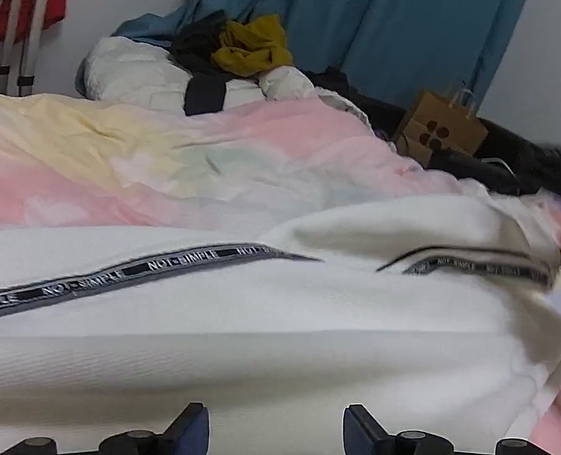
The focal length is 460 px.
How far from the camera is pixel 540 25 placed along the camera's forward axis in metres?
1.765

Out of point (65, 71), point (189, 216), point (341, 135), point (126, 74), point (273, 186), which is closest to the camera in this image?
point (189, 216)

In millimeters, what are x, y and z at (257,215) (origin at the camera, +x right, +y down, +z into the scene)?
(-23, -12, 460)

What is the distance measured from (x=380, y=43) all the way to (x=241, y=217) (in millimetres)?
1606

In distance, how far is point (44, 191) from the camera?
37.2 cm

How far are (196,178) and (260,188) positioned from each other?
0.074 metres

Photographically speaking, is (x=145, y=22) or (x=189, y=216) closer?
(x=189, y=216)

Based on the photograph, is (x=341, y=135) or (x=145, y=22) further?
(x=145, y=22)

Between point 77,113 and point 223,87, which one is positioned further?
point 223,87

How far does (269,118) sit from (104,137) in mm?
256

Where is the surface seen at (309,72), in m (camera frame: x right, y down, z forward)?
(0.108, -0.570, 1.651)

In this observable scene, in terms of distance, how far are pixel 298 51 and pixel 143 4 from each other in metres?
0.612

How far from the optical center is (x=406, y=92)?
193.5cm

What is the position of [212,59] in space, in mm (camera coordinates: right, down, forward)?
(-194, -499, 1304)

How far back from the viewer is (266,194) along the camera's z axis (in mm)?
515

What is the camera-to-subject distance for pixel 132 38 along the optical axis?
1.384m

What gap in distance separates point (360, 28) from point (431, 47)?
0.358 meters

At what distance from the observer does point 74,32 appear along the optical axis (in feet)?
4.937

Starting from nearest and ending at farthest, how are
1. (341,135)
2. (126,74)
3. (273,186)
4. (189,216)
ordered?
(189,216) < (273,186) < (341,135) < (126,74)

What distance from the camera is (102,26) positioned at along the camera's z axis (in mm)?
1532

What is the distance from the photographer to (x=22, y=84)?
1.248m

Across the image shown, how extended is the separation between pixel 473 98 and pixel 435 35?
1.265ft

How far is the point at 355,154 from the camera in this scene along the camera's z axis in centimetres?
63.3
